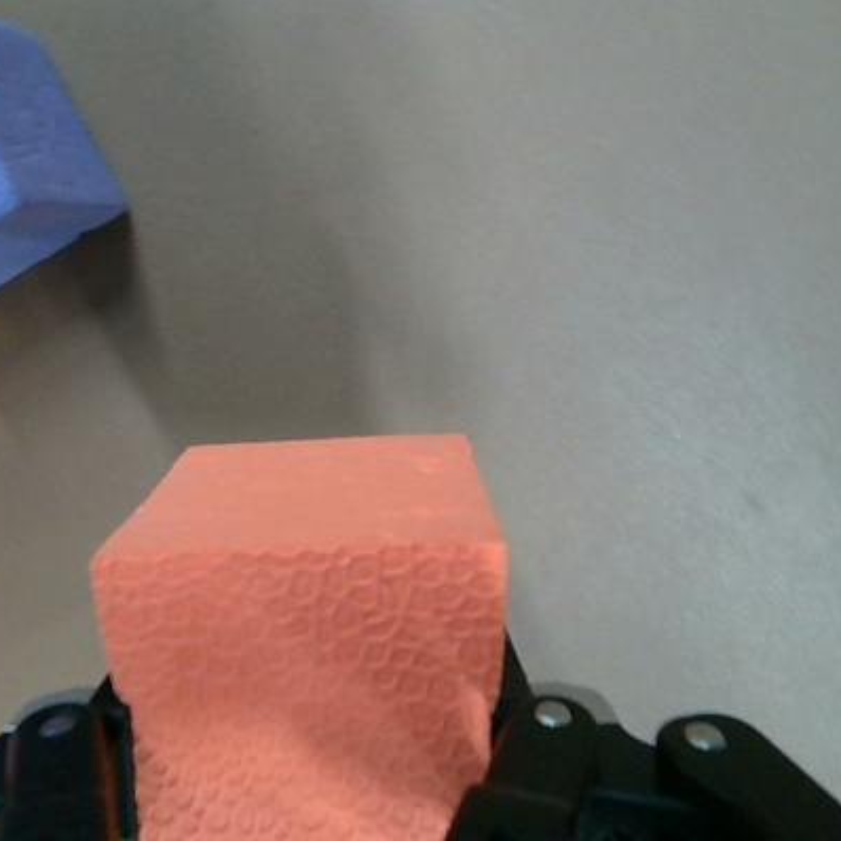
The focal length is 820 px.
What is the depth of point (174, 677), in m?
0.12
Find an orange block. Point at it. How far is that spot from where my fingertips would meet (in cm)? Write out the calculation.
Where the fingertips would meet: pixel (327, 634), depth ≈ 16.4 cm
Orange block: pixel (303, 596), depth ≈ 11.3 cm
Ahead = object depth − fingertip depth = 11.3 − 16.4 = -5.1 cm
Right of the fingertips ≈ 0.0 cm
Down from the fingertips ≈ -2.4 cm
Straight-line distance = √(ahead² + right² + down²) = √((-5.1)² + 0.0² + (-2.4)²) = 5.6 cm
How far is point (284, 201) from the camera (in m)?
0.24
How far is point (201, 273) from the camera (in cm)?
25.0
